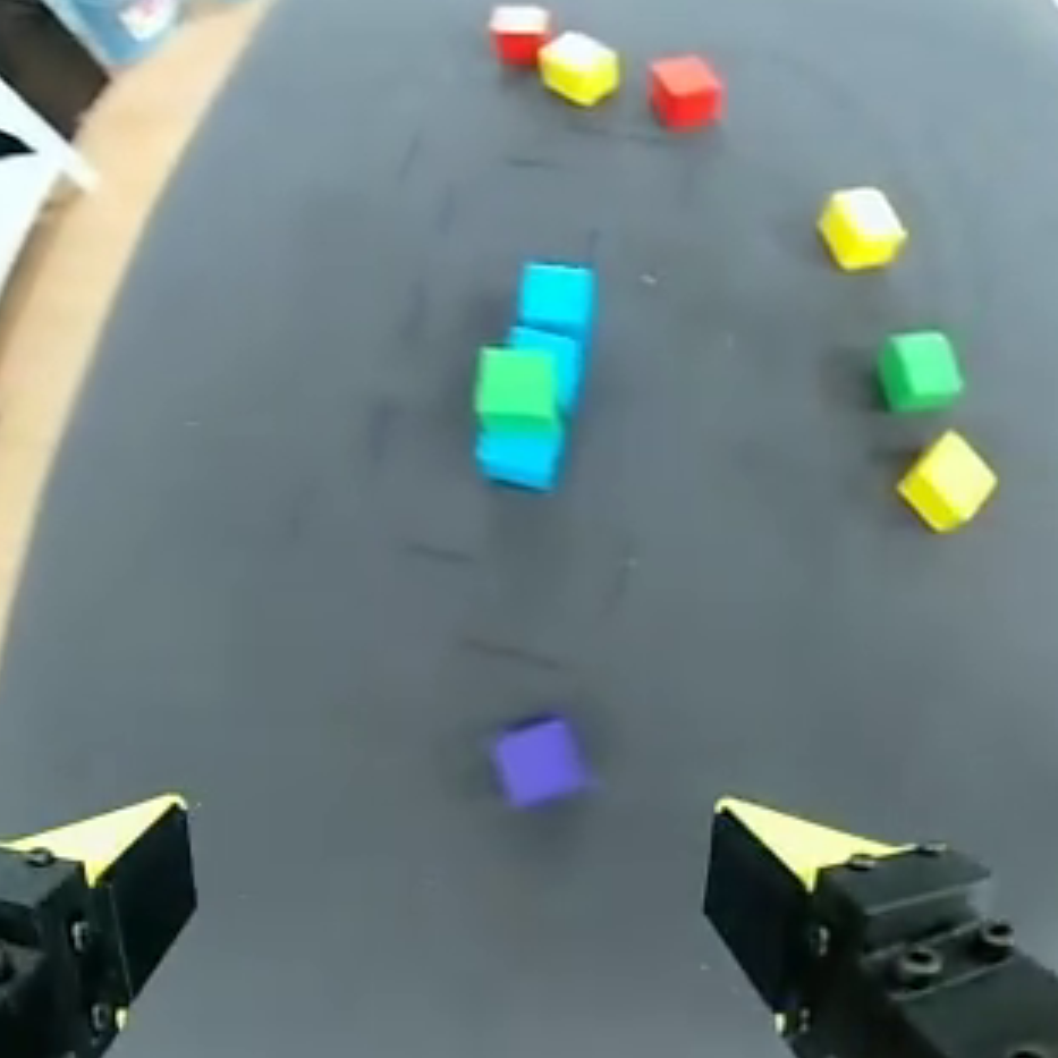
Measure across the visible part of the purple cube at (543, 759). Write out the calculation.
Real span: about 3.4 cm
Endpoints: (497, 775), (575, 749)
Span in pixels = sqrt((575 - 497)^2 + (775 - 749)^2) = 82 px
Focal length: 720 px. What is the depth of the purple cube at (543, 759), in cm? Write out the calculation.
Depth = focal length * real span / span in pixels = 720 * 3.4 / 82 = 29.9 cm
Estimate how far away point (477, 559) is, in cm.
33.9
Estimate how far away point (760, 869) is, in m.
0.090
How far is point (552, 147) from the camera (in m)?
0.371
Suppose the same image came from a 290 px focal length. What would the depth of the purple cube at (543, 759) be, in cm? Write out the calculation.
Depth = focal length * real span / span in pixels = 290 * 3.4 / 82 = 12.0 cm
